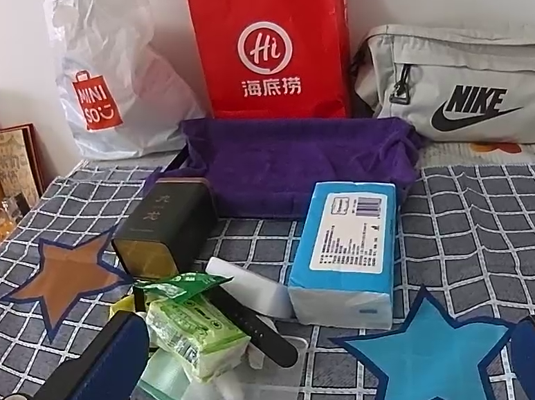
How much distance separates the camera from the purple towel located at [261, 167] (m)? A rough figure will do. The depth is 0.62 m.
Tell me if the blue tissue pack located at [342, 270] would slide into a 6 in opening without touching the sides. Yep
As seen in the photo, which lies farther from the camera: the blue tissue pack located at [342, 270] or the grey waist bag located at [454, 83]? The grey waist bag, it's more distant.
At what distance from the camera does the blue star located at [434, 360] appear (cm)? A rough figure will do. Roughly 34 cm from the viewpoint.
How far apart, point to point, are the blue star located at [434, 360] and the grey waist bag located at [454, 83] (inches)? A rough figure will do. My estimate is 16 in.
